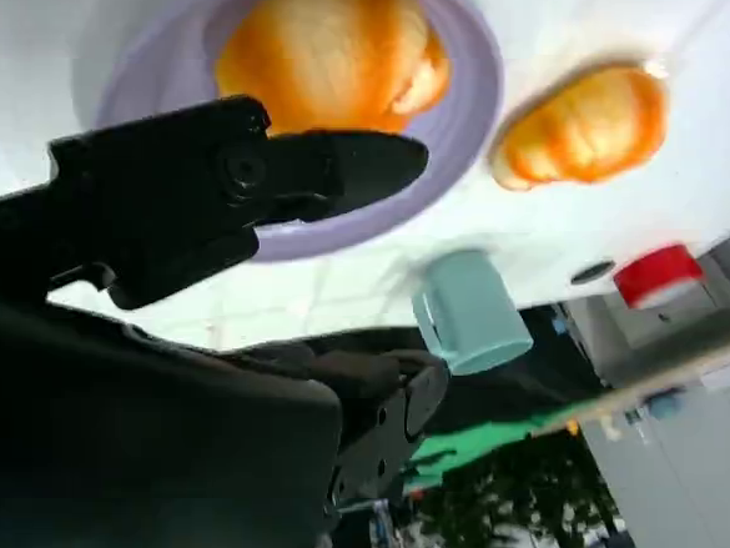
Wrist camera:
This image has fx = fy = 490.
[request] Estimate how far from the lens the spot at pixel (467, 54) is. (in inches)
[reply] Its depth is about 9.6 in.
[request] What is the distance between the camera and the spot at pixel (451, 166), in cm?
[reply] About 30.5 cm from the camera.
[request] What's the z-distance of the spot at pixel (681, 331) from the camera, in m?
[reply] About 1.677 m from the camera.
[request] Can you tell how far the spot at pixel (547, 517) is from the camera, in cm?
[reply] It's roughly 351.3 cm from the lens.
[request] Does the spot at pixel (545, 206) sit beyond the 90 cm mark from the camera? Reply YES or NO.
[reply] NO
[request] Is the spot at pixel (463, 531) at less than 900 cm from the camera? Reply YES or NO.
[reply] YES
